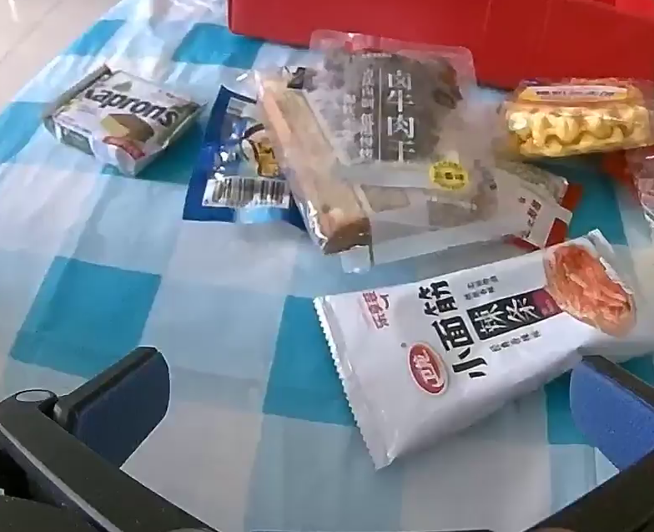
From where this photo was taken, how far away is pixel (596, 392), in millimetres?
Roughly 123 millimetres.
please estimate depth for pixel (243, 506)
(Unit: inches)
8.3 inches from the camera.
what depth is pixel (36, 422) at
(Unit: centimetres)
8.8 centimetres, roughly.
